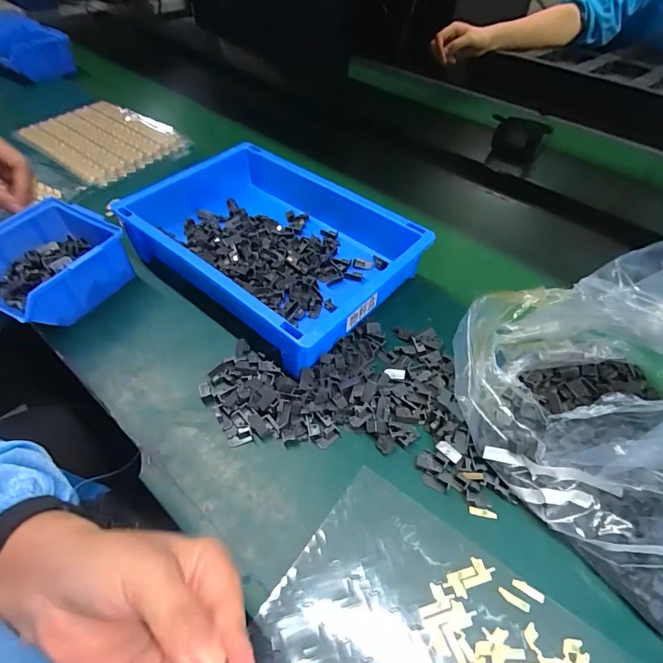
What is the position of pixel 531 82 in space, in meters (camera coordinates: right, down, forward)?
(0.417, -0.519, 0.860)

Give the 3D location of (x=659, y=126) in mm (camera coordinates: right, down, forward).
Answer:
(598, -374, 751)

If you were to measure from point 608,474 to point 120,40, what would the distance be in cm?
132.6

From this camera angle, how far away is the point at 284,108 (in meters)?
0.93

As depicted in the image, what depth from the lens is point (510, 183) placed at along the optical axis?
2.322 ft

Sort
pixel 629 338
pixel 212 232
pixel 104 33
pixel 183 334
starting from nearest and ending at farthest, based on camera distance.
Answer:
pixel 629 338 → pixel 183 334 → pixel 212 232 → pixel 104 33

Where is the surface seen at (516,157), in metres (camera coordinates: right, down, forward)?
(0.336, -0.316, 0.749)

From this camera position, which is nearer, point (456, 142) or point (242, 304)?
point (242, 304)

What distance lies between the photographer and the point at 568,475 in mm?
307

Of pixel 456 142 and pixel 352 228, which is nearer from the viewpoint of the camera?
pixel 352 228

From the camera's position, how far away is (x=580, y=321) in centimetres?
37.7

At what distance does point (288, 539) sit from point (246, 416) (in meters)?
0.11

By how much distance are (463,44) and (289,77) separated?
0.40 m

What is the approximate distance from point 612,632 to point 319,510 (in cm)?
21.9

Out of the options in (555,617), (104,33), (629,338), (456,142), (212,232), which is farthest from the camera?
(104,33)

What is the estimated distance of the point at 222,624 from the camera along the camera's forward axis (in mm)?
172

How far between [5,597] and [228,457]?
0.17 m

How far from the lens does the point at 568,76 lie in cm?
81.0

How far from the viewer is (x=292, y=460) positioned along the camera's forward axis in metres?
0.36

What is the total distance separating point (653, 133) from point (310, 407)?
85.4cm

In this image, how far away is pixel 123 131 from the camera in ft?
2.31

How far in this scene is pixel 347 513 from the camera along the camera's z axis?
0.33 m
